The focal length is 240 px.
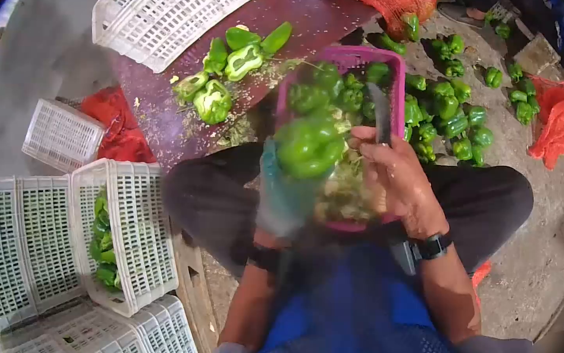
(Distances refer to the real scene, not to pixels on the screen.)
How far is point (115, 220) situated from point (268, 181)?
1.817 feet

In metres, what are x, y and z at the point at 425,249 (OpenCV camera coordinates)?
(0.211, 0.104, 0.298)

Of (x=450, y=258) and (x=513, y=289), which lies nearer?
(x=450, y=258)

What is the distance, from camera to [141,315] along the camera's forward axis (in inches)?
25.34

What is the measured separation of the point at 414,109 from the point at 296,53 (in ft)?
1.387

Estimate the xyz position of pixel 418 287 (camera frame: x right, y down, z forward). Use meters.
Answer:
(0.213, 0.169, 0.304)

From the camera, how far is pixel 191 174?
1.589 ft

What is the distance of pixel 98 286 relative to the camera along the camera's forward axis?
69.5 centimetres

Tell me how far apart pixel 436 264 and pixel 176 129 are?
0.694 metres

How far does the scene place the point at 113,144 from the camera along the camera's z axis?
3.319 feet

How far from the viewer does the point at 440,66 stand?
0.782 metres

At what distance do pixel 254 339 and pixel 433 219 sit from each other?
0.344 m

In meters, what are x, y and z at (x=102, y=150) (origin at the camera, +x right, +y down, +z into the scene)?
(-0.918, -0.168, 0.982)

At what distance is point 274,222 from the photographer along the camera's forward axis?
1.260 ft

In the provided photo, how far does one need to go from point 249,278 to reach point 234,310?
2.45 inches

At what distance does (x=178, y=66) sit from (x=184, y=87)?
160 mm

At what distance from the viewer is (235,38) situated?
554mm

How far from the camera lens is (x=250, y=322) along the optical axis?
0.341 meters

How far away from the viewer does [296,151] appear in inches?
13.17

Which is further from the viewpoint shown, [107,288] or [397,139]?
[107,288]
